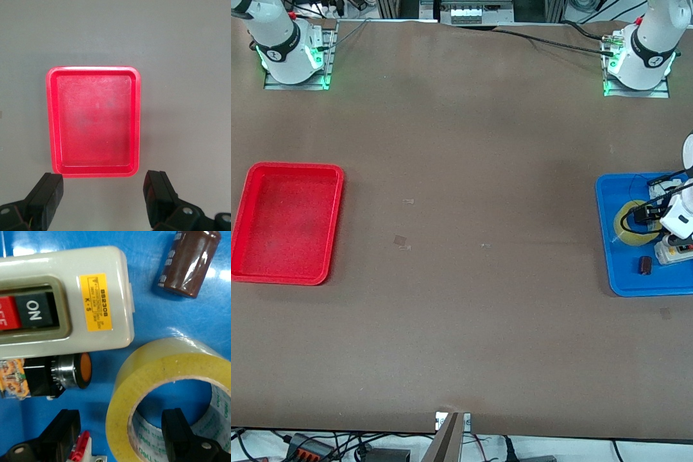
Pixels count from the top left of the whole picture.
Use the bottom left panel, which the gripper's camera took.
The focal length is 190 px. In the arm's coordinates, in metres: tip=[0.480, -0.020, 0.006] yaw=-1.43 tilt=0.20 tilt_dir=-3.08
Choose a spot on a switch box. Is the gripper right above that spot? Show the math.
Switch box: pixel (50, 303)
Where the gripper would land: (121, 418)
Error right in the picture ≈ -0.031 m
Error up in the picture ≈ 0.101 m
Picture right, in the arm's axes = (cos(yaw), sin(yaw)) = (cos(-1.43), sin(-1.43)) = (0.140, -0.990)
Picture up, in the arm's axes = (-sin(yaw), cos(yaw)) = (0.990, 0.140)
Move = error right · picture right + error up · picture up = -0.031 · (0.140, -0.990) + 0.101 · (0.990, 0.140) = (0.096, 0.045) m
New position = tip + move = (0.480, -0.020) + (0.096, 0.045) = (0.576, 0.025) m
Distance to move = √(0.096² + 0.045²) = 0.106 m
Lined up (within 0.02 m)? 0.106 ≥ 0.02, so no
